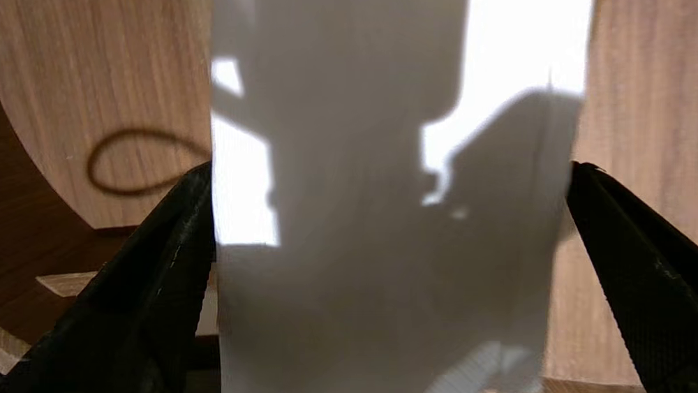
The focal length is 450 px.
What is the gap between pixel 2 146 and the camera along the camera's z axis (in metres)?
0.276

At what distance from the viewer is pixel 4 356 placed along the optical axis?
209 millimetres

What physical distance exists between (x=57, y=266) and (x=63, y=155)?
0.075m

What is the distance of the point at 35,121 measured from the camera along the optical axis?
0.281 meters

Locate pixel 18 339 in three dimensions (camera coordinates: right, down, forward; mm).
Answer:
(-157, 68, 212)

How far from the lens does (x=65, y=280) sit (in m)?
0.247

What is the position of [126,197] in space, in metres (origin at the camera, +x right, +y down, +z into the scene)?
(-0.146, 0.001, 0.292)

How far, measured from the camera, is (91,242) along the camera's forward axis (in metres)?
0.285

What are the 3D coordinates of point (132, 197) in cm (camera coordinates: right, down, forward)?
(-14.2, 0.0, 29.2)

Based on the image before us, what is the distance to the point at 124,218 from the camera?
0.296m

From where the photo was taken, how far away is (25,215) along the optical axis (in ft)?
0.881

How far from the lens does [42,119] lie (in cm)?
28.0

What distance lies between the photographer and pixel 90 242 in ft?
0.936
